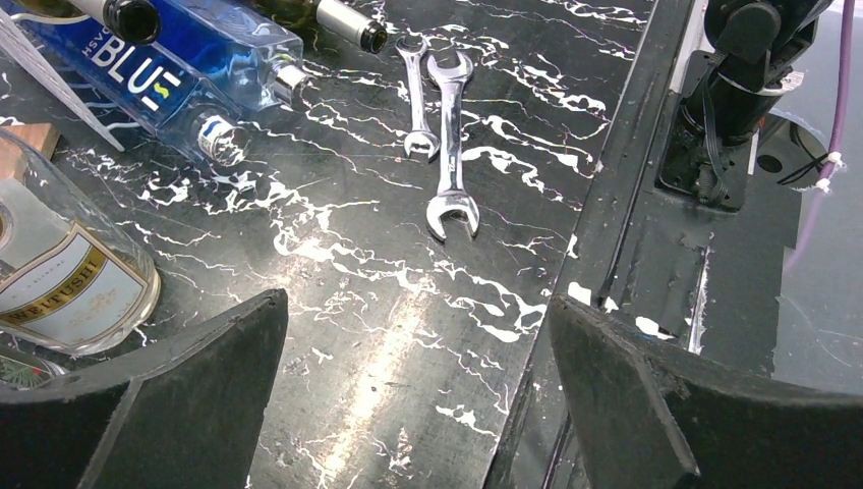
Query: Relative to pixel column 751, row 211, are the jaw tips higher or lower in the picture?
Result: Lower
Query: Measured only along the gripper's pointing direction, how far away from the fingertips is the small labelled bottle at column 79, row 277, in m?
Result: Around 0.065m
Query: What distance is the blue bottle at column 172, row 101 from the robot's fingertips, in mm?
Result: Around 287mm
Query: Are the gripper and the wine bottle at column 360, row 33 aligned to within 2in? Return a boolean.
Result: False
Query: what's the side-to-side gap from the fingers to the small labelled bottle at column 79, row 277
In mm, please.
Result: Left by 196mm
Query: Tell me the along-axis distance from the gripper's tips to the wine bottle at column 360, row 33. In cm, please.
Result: Around 33.4cm
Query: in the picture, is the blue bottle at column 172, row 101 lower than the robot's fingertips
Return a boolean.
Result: False
